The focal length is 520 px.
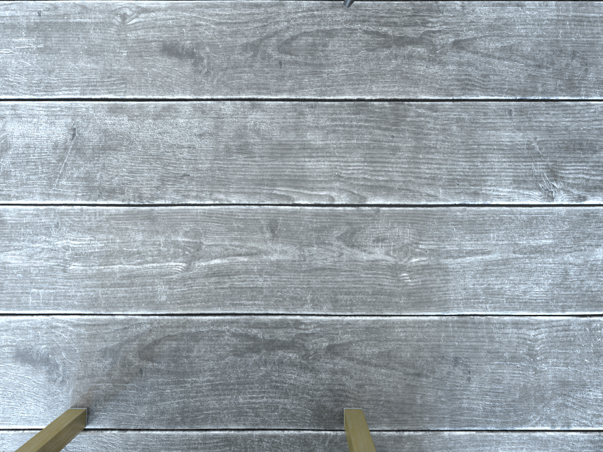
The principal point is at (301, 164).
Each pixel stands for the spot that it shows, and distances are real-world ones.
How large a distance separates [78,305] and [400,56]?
0.66 metres

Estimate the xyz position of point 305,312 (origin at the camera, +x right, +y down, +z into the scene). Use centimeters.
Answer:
(1, 23, 82)

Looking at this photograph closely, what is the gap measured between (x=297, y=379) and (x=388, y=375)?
5.6 inches

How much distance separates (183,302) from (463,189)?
1.58 ft

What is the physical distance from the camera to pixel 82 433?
0.79 meters

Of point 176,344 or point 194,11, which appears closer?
point 176,344

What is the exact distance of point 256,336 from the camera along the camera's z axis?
81 cm

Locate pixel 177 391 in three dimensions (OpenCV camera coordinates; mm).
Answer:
(-192, 353, 803)

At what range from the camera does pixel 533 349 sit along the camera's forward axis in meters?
0.81

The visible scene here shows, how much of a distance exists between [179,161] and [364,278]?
352 millimetres

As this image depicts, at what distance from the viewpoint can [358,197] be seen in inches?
33.0

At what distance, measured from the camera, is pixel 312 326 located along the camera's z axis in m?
0.81

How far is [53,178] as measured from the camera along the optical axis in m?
0.84

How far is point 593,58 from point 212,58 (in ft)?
2.09

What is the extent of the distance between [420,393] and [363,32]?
59 cm

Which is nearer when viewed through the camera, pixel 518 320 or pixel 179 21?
pixel 518 320

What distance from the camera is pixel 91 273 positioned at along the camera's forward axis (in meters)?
0.82

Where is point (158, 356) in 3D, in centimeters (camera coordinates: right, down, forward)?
(-22, 30, 81)

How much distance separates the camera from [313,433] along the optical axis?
2.61ft

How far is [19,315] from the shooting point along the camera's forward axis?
0.82 metres
